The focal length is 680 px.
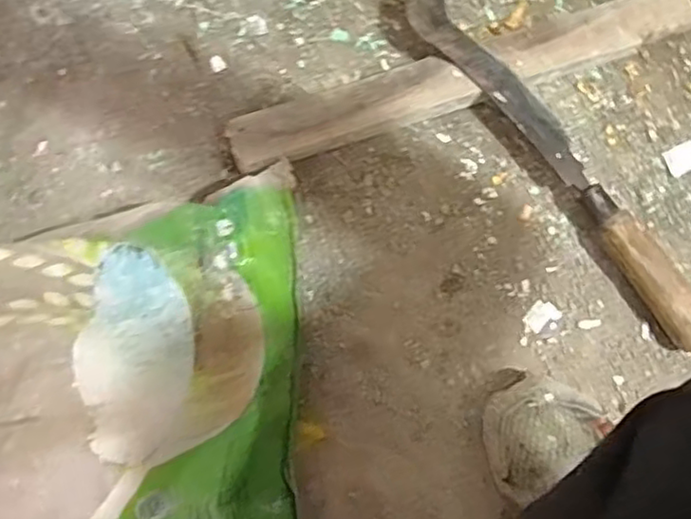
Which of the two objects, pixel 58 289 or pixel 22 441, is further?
pixel 58 289

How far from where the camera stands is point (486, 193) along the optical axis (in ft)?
2.06

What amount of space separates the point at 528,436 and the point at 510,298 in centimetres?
12.5

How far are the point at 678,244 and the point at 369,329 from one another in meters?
0.30

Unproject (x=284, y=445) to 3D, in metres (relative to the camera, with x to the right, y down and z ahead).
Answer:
(-0.046, 0.148, 0.572)

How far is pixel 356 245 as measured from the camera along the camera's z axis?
0.63m

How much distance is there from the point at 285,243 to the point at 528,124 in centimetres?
24.5

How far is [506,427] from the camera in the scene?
55.9 centimetres

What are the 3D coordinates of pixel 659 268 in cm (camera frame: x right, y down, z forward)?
(27.8, 0.8, 57.3)

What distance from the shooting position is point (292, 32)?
677mm

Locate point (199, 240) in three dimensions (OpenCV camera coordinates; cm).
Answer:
(-11.4, -1.7, 55.9)

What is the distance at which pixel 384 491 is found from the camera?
0.61 meters

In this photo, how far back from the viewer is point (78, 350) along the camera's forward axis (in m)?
0.55

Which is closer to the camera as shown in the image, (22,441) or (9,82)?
(22,441)

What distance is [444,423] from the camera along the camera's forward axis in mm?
609

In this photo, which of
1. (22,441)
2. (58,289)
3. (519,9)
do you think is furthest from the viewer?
(519,9)

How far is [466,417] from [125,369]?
286 mm

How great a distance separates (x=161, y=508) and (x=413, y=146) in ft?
1.20

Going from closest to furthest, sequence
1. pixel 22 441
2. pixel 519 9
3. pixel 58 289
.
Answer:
pixel 22 441 → pixel 58 289 → pixel 519 9

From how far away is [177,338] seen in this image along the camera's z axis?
554 millimetres

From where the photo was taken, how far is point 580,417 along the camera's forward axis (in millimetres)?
549

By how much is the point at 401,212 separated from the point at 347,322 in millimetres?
113

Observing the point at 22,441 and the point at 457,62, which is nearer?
the point at 22,441
